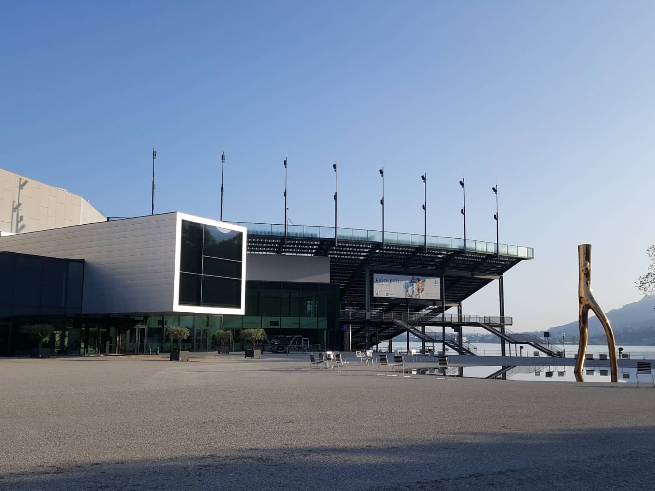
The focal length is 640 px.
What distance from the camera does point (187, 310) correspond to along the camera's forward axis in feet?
130

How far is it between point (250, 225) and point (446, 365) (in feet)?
96.6

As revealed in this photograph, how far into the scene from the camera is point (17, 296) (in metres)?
37.9

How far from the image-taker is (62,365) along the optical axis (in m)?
29.6

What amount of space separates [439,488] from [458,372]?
22.3 meters

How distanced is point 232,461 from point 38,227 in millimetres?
52315

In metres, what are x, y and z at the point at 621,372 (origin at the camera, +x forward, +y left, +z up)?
(29.75, -13.77, -5.96)

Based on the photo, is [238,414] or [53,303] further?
[53,303]

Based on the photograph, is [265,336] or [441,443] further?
[265,336]

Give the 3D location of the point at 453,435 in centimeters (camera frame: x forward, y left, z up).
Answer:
(991, -197, -296)

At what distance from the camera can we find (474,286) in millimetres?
69188

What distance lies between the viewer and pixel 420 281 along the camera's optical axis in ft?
209

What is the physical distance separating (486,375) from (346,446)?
19.5 metres

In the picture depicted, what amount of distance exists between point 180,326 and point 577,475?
132ft

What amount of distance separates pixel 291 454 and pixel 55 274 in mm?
36452

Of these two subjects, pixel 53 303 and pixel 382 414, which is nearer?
pixel 382 414

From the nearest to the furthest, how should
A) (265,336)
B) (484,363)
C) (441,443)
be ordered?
(441,443) < (484,363) < (265,336)

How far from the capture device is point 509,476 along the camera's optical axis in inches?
280

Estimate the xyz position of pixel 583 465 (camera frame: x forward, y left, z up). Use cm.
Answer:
(768, -309, -266)

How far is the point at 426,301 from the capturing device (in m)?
64.9

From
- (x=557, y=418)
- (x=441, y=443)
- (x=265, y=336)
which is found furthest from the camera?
(x=265, y=336)

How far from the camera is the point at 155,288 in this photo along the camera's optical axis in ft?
129

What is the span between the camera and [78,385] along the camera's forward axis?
59.4ft
